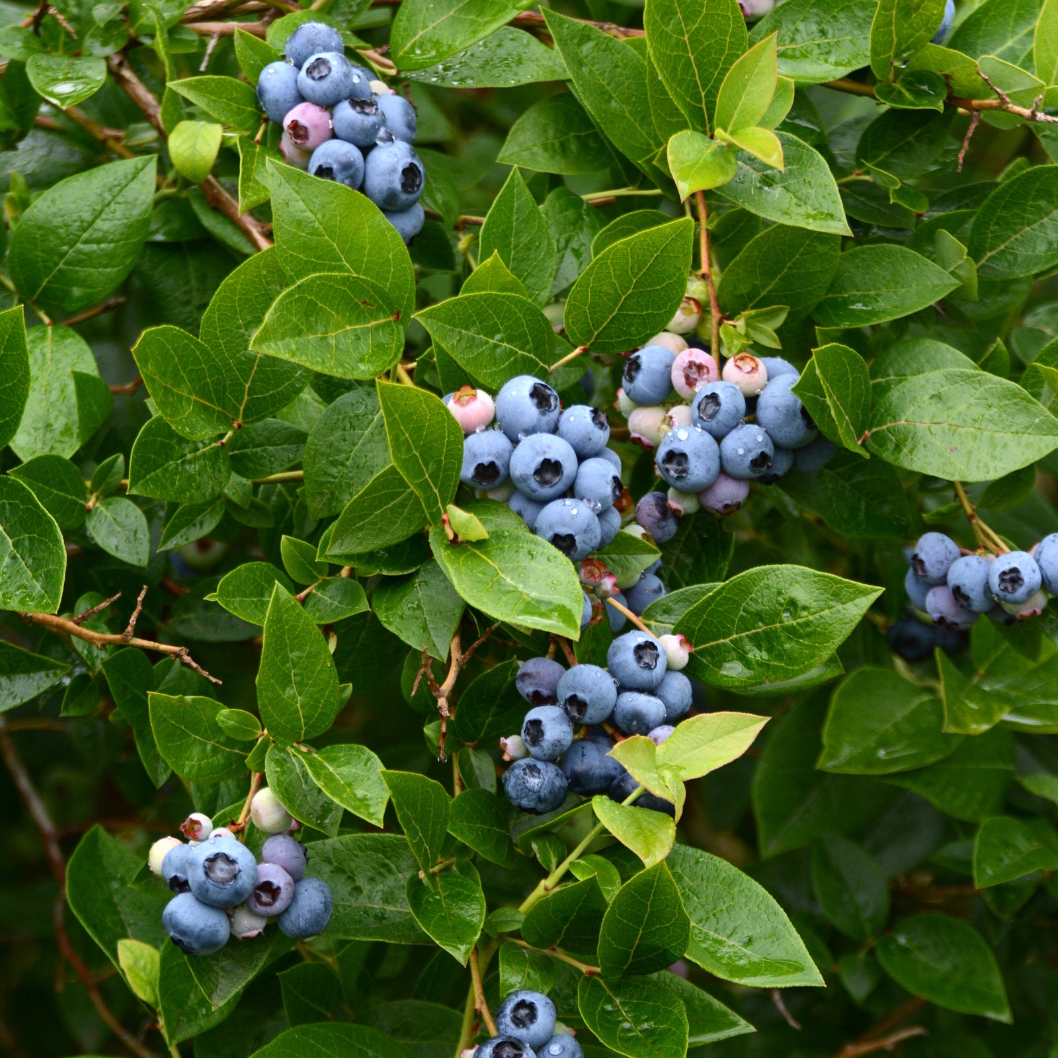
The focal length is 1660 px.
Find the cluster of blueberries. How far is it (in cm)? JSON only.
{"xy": [344, 124], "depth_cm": 41.1}
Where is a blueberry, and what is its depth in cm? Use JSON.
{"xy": [221, 872], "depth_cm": 36.1}
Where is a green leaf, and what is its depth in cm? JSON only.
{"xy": [772, 625], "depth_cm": 37.6}
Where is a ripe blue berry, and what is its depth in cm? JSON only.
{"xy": [394, 174], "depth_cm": 41.1}
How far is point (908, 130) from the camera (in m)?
0.448
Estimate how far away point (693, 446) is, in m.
0.391
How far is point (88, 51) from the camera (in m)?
0.458
